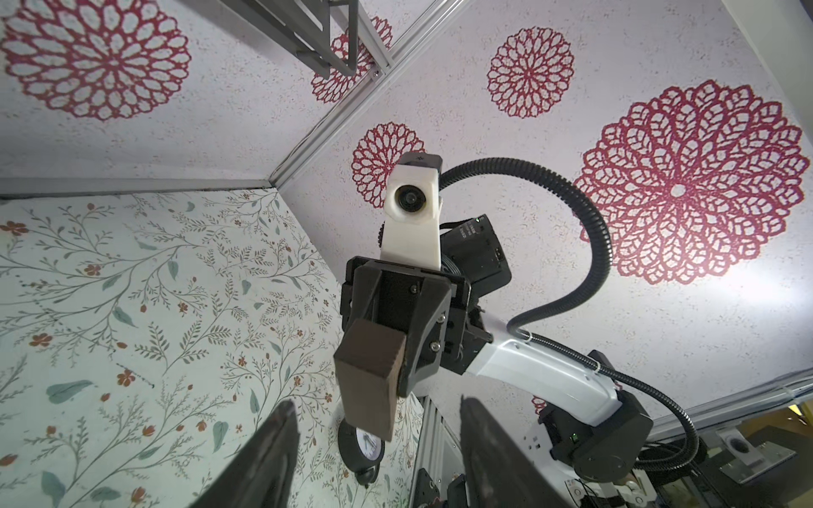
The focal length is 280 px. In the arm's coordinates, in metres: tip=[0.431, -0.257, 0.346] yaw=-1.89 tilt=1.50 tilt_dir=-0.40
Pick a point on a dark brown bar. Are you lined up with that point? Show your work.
Dark brown bar: pixel (369, 378)
Going straight down, the gripper lands: below the image
Offset right in the image ≈ 0.017 m
Offset up in the image ≈ 0.033 m
Image right, in the arm's axes = (cos(yaw), sin(yaw)) = (cos(-1.89), sin(-1.89)) = (-0.314, -0.949)
Image up, in the arm's axes = (-sin(yaw), cos(yaw)) = (0.949, -0.314)
Move = offset right * image right + offset up * image up = 0.017 * (-0.314, -0.949) + 0.033 * (0.949, -0.314) = (0.026, -0.026) m
Goal = tip + move = (0.431, -0.257) + (0.026, -0.026) = (0.457, -0.283) m
Length of the move = sqrt(0.026^2 + (-0.026)^2) = 0.037 m
Lined up (within 0.02 m)? 0.037 >= 0.02, so no
